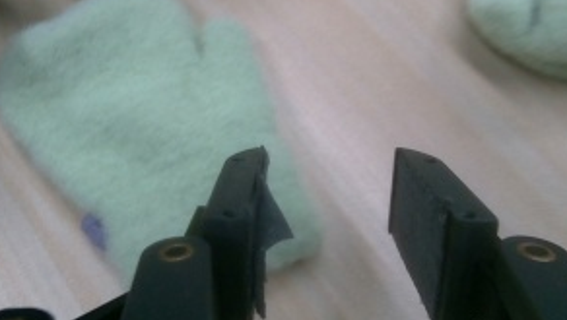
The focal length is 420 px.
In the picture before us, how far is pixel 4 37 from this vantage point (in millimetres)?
168

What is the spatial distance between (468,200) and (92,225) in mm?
110

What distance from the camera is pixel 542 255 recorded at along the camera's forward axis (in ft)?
0.221

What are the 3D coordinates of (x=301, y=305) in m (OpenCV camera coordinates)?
(0.006, 0.043, 0.126)

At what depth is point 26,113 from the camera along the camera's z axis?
5.13 inches

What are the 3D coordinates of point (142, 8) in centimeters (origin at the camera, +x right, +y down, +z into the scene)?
(-4.8, -5.2, 14.3)

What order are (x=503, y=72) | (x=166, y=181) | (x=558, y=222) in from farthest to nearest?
(x=503, y=72)
(x=558, y=222)
(x=166, y=181)

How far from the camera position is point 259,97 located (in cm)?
12.5

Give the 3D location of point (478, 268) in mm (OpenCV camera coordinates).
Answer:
(34, 19, 72)

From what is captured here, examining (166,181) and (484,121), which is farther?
(484,121)

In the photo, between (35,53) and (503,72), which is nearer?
(35,53)

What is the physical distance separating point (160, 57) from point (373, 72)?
7.6 cm

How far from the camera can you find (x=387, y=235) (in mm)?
133

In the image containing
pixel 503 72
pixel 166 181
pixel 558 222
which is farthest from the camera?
pixel 503 72

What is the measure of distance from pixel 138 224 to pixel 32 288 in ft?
0.193

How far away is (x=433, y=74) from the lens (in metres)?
0.155

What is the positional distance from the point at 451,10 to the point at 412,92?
0.139ft

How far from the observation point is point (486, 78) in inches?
6.06

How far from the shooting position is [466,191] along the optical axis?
0.080 meters

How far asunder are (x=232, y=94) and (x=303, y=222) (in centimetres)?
4.7

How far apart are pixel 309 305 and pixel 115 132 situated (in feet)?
0.265

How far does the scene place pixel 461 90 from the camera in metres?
0.152
